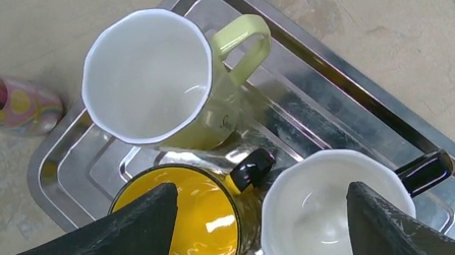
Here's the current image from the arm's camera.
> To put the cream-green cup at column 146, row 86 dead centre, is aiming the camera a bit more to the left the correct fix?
yes
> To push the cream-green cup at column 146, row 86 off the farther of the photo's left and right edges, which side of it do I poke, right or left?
left
